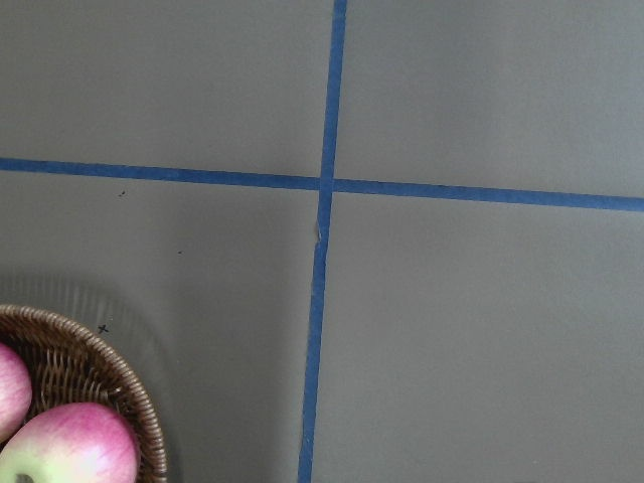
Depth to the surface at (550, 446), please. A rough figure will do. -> That's 347 millimetres.
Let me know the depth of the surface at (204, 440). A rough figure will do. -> It's roughly 358 millimetres from the lens.
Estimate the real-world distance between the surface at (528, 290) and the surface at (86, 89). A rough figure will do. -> Just about 378 millimetres.
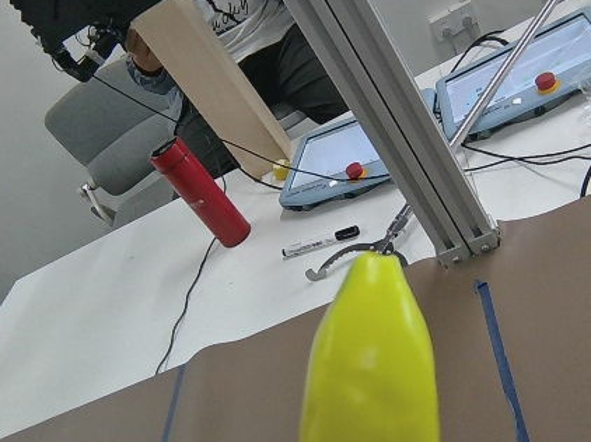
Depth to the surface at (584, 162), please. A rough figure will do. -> That's 838 millimetres.
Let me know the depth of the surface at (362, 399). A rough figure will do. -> It's roughly 138 millimetres from the lens.
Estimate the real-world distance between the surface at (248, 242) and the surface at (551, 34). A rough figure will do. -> Just about 646 millimetres.
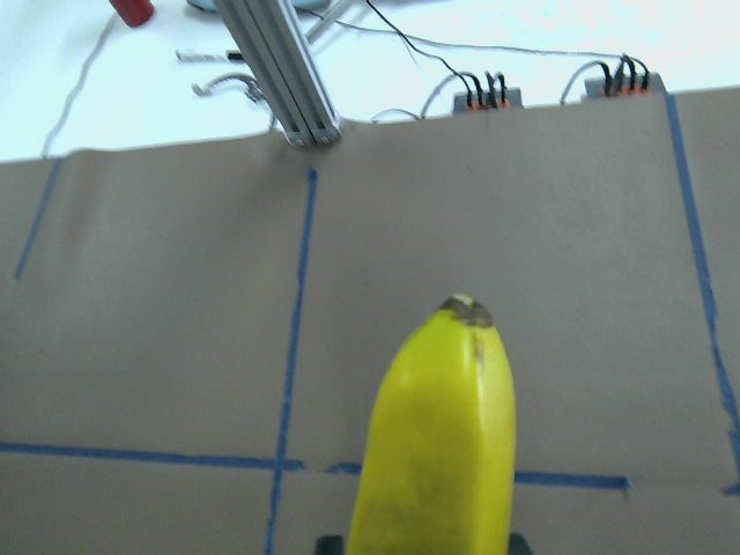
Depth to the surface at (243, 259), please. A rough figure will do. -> That's 623 millimetres.
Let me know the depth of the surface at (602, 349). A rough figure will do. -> It's roughly 486 millimetres from the lens.
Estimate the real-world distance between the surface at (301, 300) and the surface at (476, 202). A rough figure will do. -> Just about 218 millimetres.
